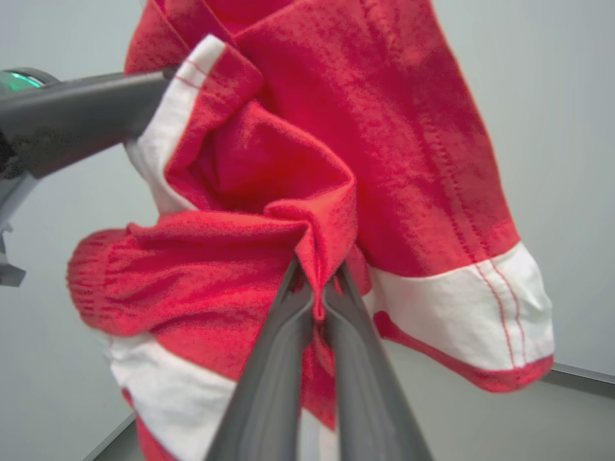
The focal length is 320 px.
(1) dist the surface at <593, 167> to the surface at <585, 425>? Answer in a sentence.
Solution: Measured in 3D, the distance from the surface at <593, 167> to the surface at <585, 425> is 47 centimeters.
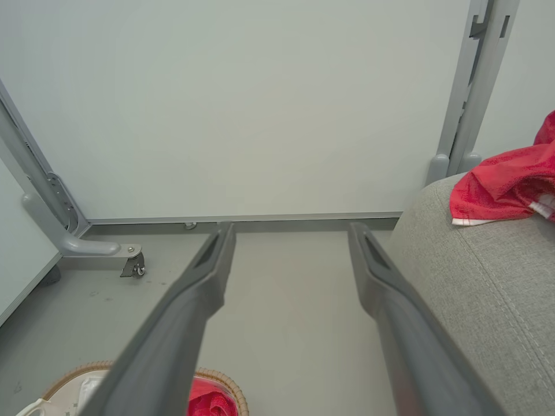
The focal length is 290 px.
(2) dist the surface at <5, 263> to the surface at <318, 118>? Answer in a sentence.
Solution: Measured in 3D, the distance from the surface at <5, 263> to the surface at <318, 118> is 72 centimeters.
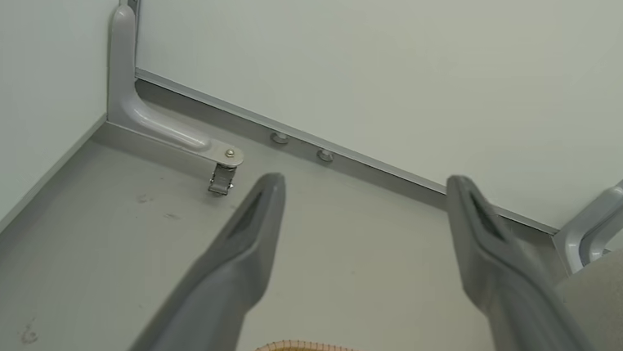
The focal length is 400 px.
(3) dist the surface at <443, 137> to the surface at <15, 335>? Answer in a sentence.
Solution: Measured in 3D, the distance from the surface at <443, 137> to the surface at <15, 335> is 68 centimeters.
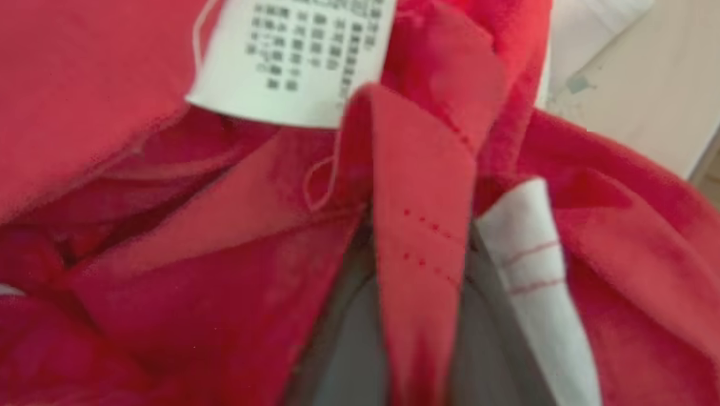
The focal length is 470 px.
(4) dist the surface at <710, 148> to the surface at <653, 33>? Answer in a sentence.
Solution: Measured in 3D, the distance from the surface at <710, 148> to the surface at <653, 33> is 3 centimeters.
